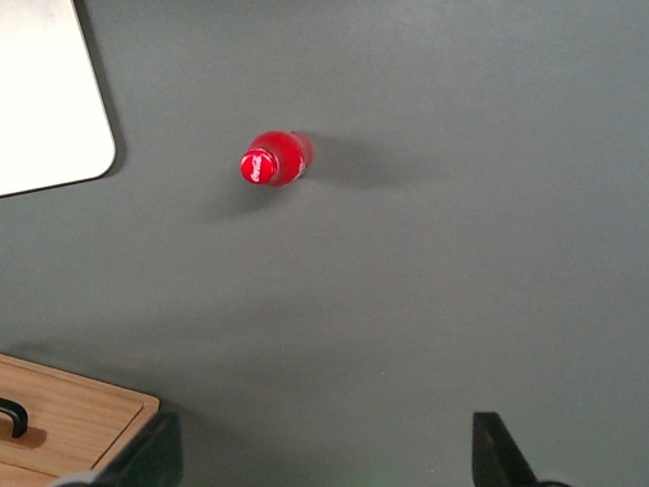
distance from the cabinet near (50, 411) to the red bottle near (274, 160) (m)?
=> Around 0.416 meters
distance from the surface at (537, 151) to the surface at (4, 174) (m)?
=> Around 0.625 meters
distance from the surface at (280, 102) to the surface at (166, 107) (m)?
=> Around 0.129 meters
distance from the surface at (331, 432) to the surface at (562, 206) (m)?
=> Around 0.406 meters
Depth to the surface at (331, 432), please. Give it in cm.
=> Around 64.9 centimeters
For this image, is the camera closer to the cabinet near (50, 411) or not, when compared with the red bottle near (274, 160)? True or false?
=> False
